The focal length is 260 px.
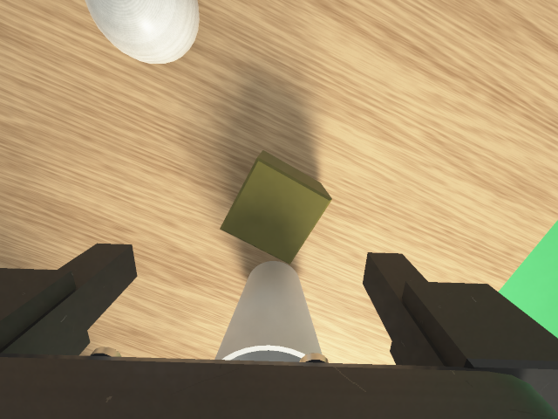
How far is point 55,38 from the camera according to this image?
0.563ft

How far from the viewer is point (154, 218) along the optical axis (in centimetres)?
21.0

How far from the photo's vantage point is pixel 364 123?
0.612 feet

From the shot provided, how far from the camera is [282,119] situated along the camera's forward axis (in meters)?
0.186

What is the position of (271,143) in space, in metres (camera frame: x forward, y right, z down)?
(0.191, -0.006, -0.049)

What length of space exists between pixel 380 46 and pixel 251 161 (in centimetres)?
11.8

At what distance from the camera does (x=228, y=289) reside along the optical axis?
23.1 cm

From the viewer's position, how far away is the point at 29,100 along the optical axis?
0.184 metres

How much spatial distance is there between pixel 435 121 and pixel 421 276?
0.482 feet

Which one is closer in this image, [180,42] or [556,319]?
[180,42]

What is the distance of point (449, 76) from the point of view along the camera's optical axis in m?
0.177

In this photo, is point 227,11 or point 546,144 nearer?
point 227,11

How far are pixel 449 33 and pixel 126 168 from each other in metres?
0.248

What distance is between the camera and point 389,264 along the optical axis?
0.093 m

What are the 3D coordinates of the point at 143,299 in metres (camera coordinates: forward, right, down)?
(0.235, -0.125, 0.083)

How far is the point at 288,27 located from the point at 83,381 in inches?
7.84

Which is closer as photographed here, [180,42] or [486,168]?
[180,42]
